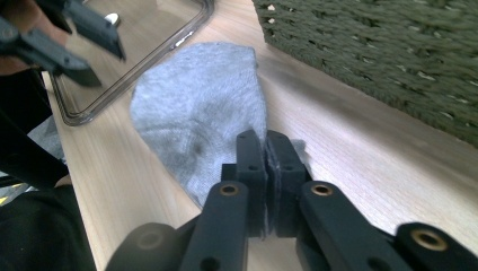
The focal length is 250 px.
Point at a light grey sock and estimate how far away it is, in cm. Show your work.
Location: (197, 104)
Edges: (156, 153), (255, 71)
Size in the image = √((255 − 156)² + (153 − 71)²) = 129 px
Actual size ≈ 7.7 cm
Distance = focal length × actual size ÷ size in the image = 250 × 7.7 ÷ 129 = 14.9 cm
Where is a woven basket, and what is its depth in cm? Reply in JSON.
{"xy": [396, 47], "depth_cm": 11.3}
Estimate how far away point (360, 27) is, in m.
0.120
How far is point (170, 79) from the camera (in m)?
0.148
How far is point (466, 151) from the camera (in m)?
0.117
